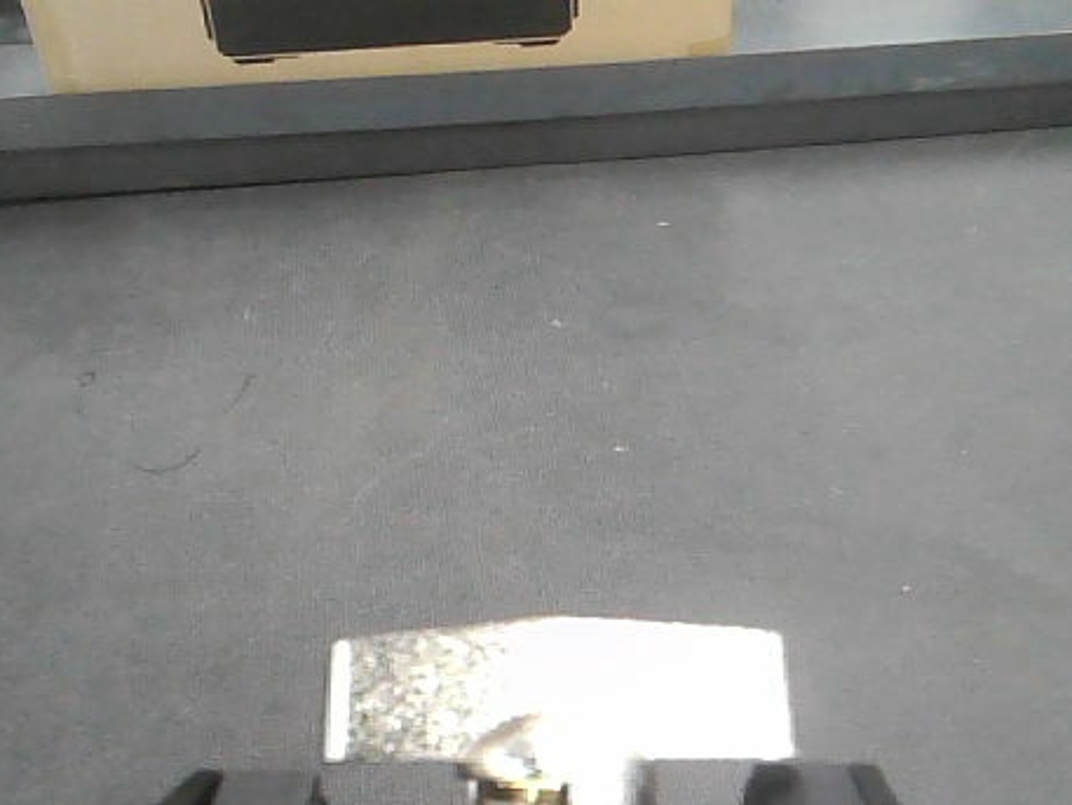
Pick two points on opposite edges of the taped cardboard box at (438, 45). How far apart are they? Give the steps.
Physical size ~ 45.5 cm
Edges: (38, 45), (728, 45)
Apparent size = 728 - 38 = 690 px
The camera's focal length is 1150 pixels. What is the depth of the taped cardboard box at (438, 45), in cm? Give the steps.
Depth = focal length * physical size / apparent size = 1150 * 45.5 / 690 = 75.8 cm
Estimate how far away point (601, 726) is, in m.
0.112
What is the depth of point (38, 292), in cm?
76.1
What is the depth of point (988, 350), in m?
0.722
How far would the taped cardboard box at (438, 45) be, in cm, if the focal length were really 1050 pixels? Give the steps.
Depth = focal length * physical size / apparent size = 1050 * 45.5 / 690 = 69.2 cm
